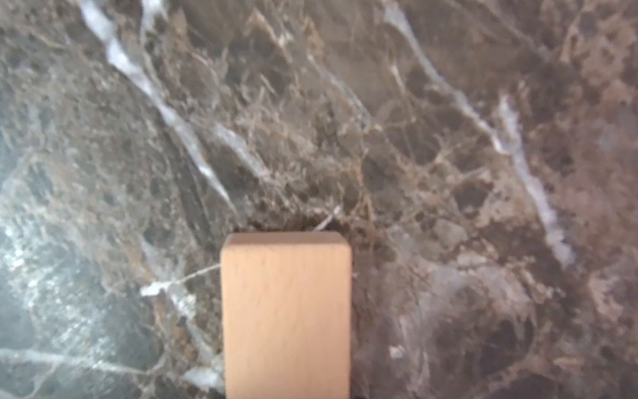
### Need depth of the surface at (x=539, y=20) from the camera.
approx. 9.6 cm

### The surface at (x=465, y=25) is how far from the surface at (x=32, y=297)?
approx. 12.5 cm

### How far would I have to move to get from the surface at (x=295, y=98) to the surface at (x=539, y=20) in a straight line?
approx. 6.2 cm

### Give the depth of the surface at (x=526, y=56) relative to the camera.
approx. 9.7 cm

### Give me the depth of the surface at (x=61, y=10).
approx. 7.9 cm

